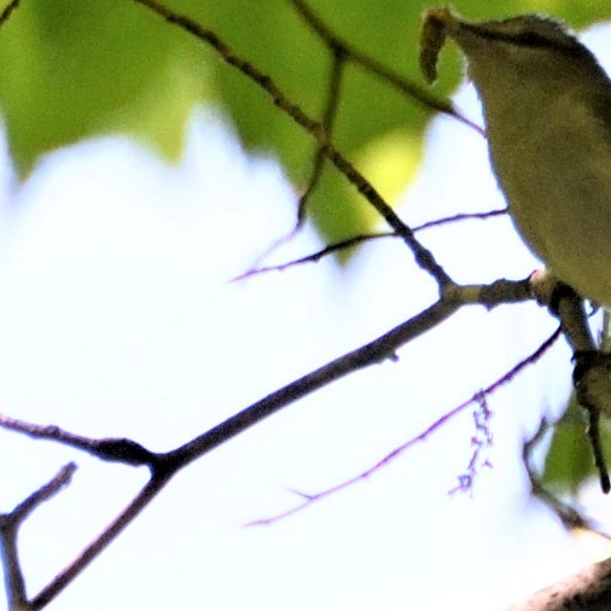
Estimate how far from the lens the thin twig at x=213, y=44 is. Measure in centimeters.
38.8 centimeters
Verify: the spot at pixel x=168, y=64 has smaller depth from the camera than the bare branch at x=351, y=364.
No
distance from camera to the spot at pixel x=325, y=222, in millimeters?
463 millimeters
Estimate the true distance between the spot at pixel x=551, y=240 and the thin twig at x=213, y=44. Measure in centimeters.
9.0 centimeters
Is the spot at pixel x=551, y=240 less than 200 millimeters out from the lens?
No
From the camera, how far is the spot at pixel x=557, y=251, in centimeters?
43.1 centimeters
